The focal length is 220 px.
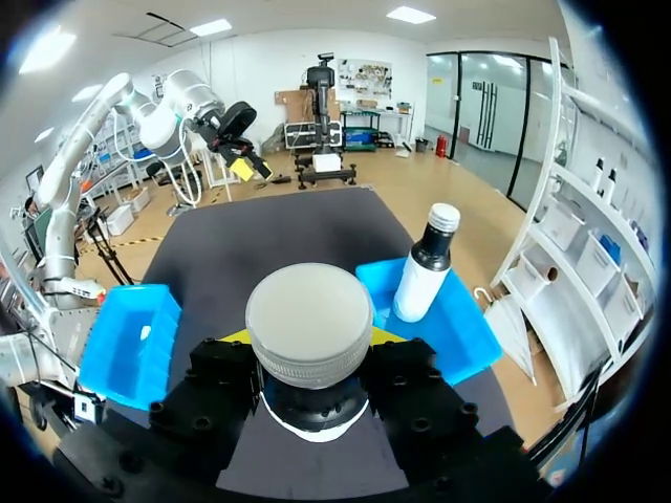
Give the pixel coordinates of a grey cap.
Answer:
(308, 324)

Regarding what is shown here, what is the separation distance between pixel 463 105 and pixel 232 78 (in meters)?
4.20

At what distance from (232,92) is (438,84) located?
158.56 inches

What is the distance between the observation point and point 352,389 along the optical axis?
0.270ft

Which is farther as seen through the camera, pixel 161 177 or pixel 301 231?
pixel 161 177

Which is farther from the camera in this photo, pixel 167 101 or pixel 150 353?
pixel 167 101

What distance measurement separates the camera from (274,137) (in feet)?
11.89

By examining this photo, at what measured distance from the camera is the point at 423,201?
225.1 centimetres

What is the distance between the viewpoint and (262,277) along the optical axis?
0.44 meters

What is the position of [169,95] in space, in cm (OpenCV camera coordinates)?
(-35.5, -34.6, 32.9)

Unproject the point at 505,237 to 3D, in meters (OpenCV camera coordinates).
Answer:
(1.879, -0.083, 1.715)

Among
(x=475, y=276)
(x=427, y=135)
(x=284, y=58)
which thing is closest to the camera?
(x=475, y=276)

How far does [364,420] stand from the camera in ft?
0.73

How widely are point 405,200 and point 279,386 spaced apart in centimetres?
243.1

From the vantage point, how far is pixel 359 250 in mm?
494

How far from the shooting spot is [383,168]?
299.8 centimetres

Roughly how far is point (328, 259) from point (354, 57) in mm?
4434

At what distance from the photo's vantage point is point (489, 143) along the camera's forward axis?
2611mm
